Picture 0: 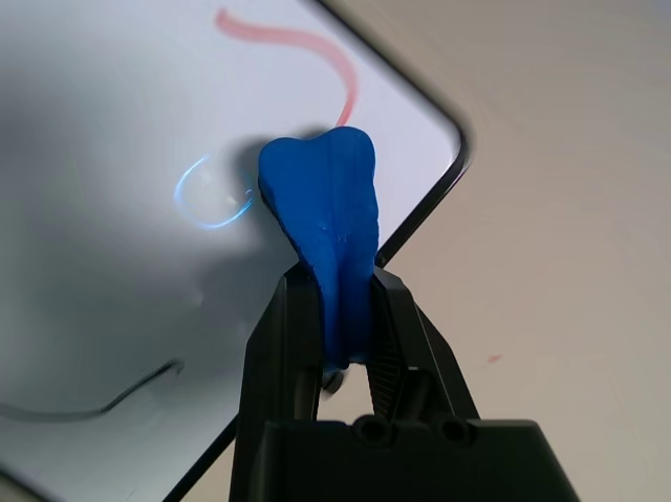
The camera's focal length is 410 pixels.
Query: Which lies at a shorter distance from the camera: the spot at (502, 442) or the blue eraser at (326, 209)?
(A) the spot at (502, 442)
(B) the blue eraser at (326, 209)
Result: A
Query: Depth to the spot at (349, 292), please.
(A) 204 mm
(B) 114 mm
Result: B
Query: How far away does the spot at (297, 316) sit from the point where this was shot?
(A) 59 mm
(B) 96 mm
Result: B
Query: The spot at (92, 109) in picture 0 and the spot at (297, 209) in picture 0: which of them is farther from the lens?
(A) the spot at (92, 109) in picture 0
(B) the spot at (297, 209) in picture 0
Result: A
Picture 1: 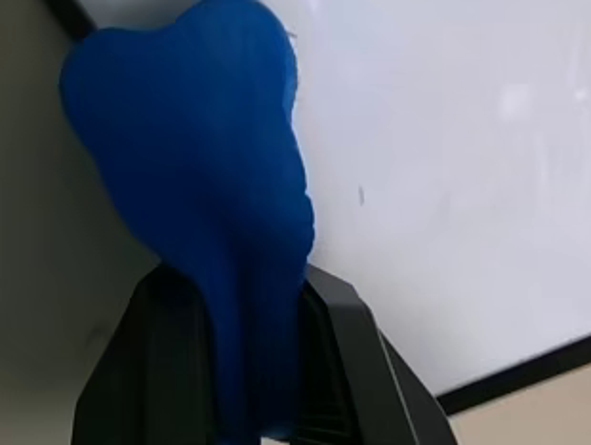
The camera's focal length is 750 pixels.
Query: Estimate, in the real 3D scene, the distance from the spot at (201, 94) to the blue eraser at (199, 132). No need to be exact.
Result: 6 mm
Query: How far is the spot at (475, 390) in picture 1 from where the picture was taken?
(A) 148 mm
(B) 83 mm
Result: A
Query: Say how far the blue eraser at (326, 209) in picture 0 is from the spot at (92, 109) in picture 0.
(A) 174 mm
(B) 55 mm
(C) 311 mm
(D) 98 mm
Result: D
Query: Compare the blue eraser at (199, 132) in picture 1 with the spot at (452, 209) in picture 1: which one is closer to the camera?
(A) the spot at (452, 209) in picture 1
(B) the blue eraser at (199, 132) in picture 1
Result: B
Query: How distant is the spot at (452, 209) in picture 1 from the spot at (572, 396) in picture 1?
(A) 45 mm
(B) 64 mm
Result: A
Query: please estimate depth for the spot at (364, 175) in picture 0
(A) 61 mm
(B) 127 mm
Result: B
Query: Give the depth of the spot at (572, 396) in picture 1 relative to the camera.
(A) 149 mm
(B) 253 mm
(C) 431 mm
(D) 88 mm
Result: A
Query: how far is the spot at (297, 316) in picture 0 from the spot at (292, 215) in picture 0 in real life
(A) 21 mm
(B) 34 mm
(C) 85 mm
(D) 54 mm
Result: B
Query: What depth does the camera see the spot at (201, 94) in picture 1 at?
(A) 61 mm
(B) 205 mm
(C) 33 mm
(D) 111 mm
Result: D
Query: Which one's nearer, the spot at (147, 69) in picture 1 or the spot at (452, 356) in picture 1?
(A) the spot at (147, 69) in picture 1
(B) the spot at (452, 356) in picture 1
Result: A
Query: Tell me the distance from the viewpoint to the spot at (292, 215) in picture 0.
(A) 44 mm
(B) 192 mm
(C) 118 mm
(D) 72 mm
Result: C
